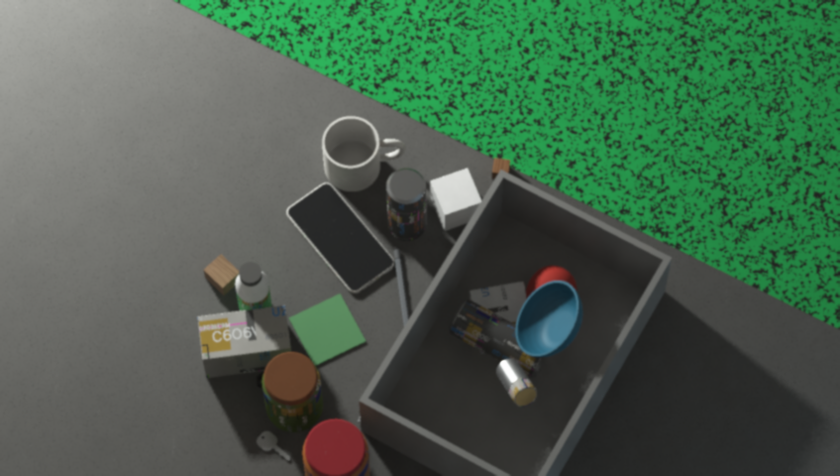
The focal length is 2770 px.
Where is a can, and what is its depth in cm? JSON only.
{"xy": [492, 336], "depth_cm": 368.7}
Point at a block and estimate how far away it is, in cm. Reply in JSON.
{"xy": [455, 198], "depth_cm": 378.9}
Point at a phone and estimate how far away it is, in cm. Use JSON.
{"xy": [340, 238], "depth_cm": 381.8}
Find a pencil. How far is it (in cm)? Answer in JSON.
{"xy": [401, 286], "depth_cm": 379.0}
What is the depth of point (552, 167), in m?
4.83
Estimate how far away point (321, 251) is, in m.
3.81
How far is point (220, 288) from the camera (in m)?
3.78
